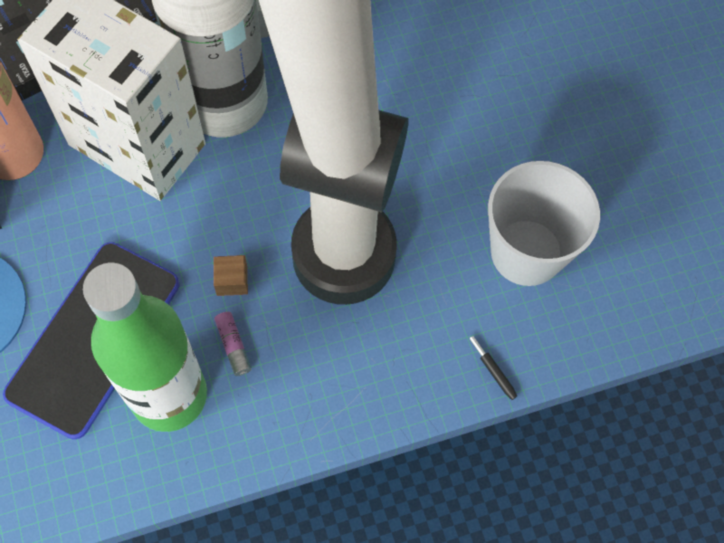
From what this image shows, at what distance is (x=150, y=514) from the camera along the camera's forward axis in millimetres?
803

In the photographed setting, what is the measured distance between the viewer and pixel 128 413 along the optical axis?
0.831 meters

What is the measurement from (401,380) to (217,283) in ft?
0.533

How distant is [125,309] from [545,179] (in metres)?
0.368

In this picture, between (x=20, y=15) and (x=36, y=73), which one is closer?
(x=36, y=73)

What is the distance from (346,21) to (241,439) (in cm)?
44.1

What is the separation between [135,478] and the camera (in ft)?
2.665

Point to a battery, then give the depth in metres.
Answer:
(233, 343), 0.838 metres

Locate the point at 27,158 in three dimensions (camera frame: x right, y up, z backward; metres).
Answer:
(-0.274, 0.092, -0.883)

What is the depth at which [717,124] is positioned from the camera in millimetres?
936

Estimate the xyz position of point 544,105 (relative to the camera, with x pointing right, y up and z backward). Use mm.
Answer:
(159, 145, -940)

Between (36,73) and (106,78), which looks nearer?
(106,78)

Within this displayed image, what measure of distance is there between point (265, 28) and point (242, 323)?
27.0 centimetres

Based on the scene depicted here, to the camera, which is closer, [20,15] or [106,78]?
[106,78]

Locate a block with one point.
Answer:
(230,275)

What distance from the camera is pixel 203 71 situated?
0.826 m

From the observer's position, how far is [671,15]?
3.205ft

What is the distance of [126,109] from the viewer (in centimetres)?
76.2

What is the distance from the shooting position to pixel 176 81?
0.805 meters
